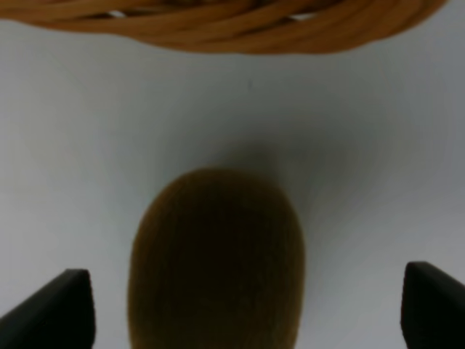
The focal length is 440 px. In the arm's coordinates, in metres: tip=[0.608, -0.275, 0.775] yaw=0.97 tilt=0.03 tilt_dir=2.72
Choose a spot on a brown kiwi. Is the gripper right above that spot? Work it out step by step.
Brown kiwi: at (216, 275)
Where the gripper would land: (247, 276)
Offset right in the picture ≈ -0.009 m
Offset up in the picture ≈ 0.000 m
Picture right, in the arm's axes = (cos(yaw), sin(yaw)) = (cos(0.97), sin(0.97)) = (0.565, 0.825)
Picture up, in the arm's axes = (-sin(yaw), cos(yaw)) = (-0.825, 0.565)
Move = offset right * picture right + offset up * picture up = -0.009 * (0.565, 0.825) + 0.000 * (-0.825, 0.565) = (-0.005, -0.007) m
New position = tip + move = (0.608, -0.275) + (-0.005, -0.007) = (0.603, -0.282) m
Length of the move = sqrt((-0.005)^2 + (-0.007)^2) = 0.009 m
Lined up (within 0.02 m)? 0.009 < 0.02, so yes
